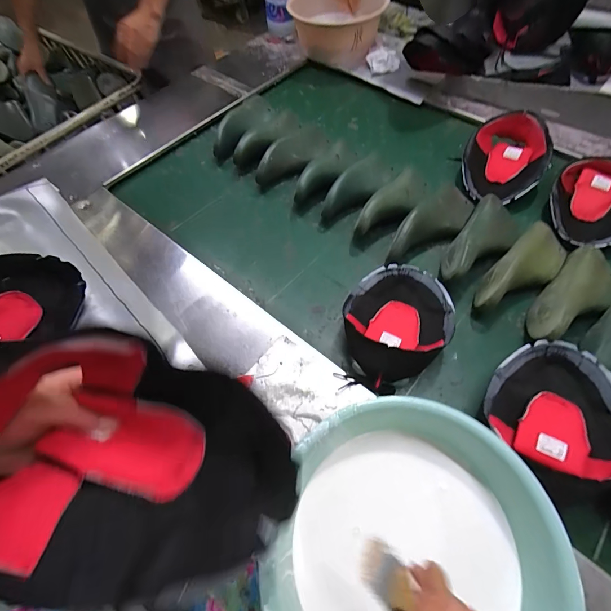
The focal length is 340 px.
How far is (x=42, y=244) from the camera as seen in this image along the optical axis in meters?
0.730

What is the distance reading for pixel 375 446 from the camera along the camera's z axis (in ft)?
1.501

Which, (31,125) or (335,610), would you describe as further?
(31,125)

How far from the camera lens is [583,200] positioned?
713mm

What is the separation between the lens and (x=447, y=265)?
64.2cm

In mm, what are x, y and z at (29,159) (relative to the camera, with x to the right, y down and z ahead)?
(-692, -367, 869)

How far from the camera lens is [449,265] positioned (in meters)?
0.637

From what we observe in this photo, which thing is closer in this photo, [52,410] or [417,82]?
[52,410]

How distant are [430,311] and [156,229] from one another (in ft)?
1.957

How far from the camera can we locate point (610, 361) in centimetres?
51.4

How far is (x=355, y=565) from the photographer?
409mm

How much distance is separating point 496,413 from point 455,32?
951 mm

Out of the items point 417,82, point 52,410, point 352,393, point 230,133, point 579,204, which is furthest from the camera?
point 417,82

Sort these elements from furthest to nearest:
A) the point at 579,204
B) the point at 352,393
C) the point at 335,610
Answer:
the point at 579,204
the point at 352,393
the point at 335,610

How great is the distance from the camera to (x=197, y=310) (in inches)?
25.44

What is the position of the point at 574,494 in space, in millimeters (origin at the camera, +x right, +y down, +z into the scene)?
(344, 241, 432)

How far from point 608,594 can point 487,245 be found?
508mm

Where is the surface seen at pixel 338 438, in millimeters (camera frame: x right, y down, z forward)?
(43, 172, 445)

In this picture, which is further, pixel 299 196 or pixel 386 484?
pixel 299 196

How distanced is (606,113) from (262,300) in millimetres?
977

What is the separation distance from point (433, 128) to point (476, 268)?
50.3cm

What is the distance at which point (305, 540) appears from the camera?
0.434 meters

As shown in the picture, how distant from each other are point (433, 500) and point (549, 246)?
1.669 ft
